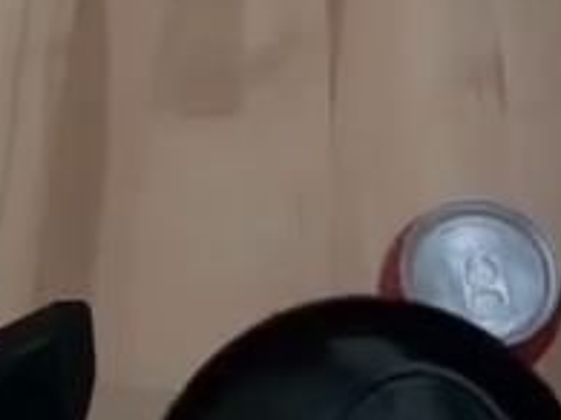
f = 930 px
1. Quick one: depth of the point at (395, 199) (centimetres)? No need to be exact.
46 centimetres
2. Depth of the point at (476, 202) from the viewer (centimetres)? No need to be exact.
32 centimetres
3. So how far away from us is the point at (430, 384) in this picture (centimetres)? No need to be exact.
11 centimetres
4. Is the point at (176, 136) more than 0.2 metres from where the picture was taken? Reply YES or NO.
YES
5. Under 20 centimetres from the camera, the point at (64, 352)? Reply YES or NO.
YES
